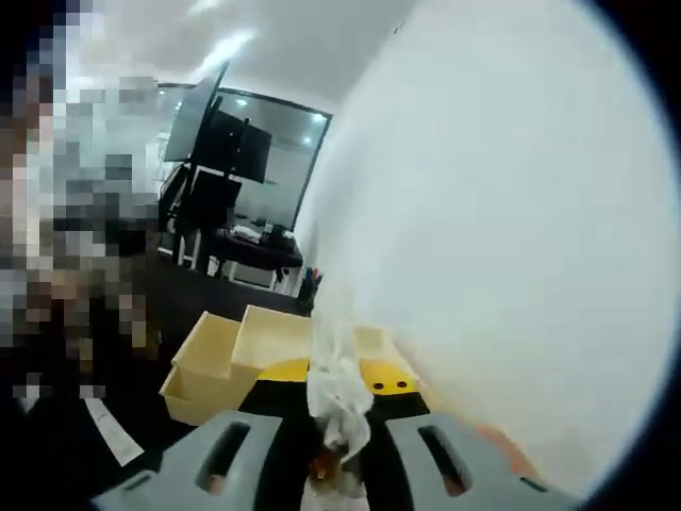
the spot at (315, 171) depth: 2199 millimetres
farther object (the spot at (498, 374) | the spot at (189, 279)): the spot at (189, 279)
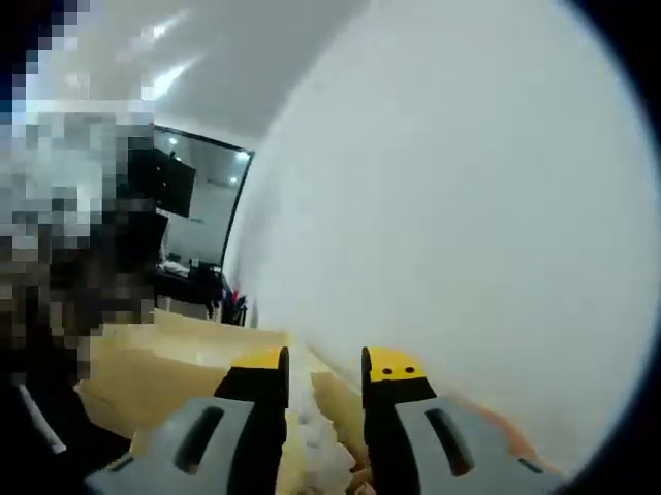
the spot at (461, 204) depth: 151 millimetres
farther object (the spot at (379, 366) | the spot at (160, 193)): the spot at (160, 193)
